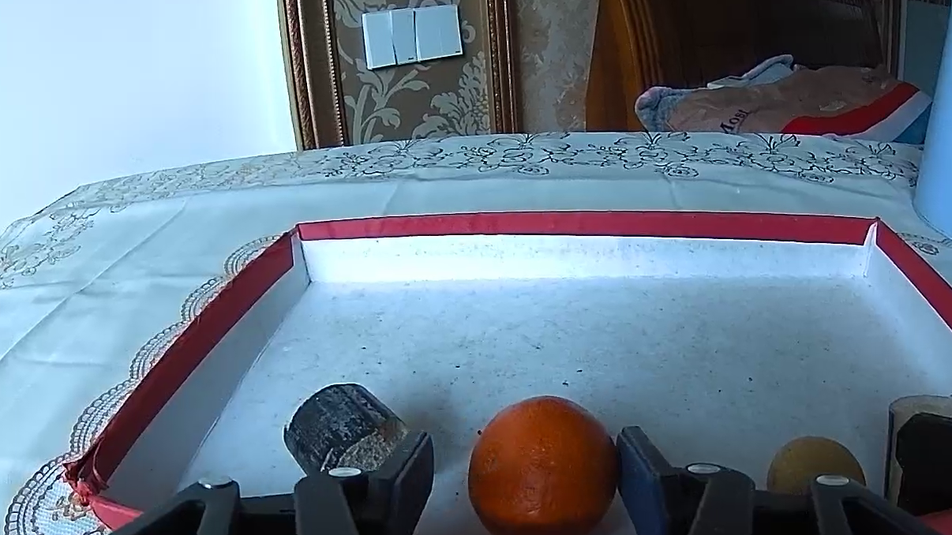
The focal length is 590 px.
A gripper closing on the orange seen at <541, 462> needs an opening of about four centimetres.
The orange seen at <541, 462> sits thirteen centimetres from the camera.
